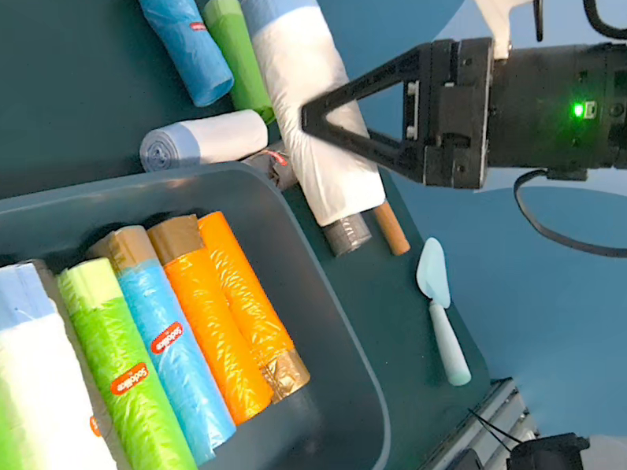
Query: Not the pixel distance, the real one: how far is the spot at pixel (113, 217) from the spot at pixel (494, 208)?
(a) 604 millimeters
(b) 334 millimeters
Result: a
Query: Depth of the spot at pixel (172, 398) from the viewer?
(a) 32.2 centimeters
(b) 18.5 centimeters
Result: a
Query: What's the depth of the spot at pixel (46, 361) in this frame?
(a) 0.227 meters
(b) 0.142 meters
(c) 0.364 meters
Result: a
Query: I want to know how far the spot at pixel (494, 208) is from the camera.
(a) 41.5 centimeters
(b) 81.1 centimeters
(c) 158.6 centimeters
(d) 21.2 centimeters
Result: b
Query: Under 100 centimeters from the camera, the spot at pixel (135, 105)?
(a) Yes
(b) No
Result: a
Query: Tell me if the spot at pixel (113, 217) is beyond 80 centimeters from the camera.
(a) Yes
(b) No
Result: b
